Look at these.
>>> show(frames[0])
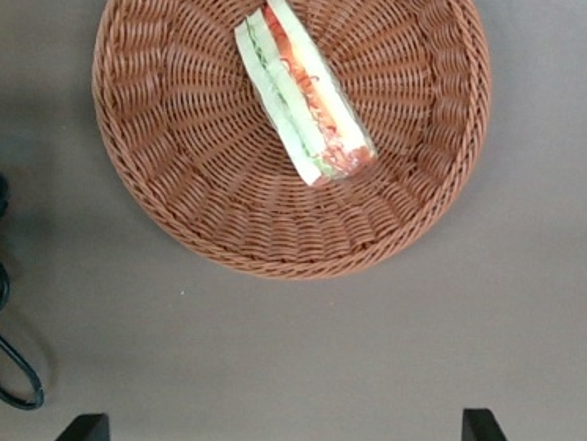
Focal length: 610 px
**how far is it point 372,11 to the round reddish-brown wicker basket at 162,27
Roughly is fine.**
163 mm

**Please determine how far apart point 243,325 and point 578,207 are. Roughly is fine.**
321 mm

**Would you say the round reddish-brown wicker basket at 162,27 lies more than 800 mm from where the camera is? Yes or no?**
no

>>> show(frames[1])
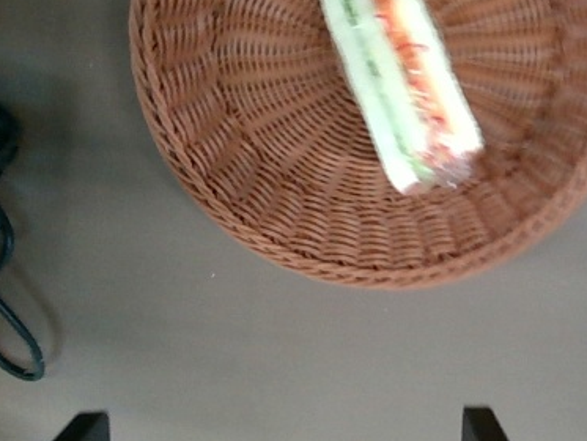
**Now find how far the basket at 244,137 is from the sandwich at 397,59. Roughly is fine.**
146 mm

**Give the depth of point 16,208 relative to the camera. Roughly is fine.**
480 mm

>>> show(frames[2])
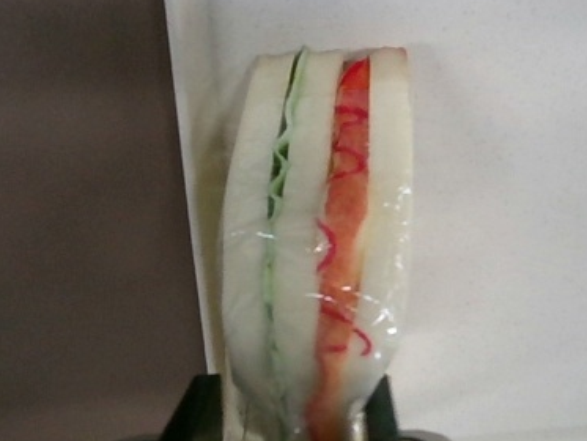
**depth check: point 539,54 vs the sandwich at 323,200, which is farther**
point 539,54

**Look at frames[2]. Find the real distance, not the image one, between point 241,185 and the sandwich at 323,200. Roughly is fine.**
21 mm

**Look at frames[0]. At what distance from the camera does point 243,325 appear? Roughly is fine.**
576 mm

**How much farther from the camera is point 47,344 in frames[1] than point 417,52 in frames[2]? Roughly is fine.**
339 mm

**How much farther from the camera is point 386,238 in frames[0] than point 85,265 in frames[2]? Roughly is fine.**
254 mm

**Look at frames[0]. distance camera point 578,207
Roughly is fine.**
515 mm

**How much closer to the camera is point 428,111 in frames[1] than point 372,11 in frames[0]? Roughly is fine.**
171 mm

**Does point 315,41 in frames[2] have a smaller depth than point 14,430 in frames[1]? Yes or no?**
yes

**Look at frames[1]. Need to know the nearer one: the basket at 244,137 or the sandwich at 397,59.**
the sandwich

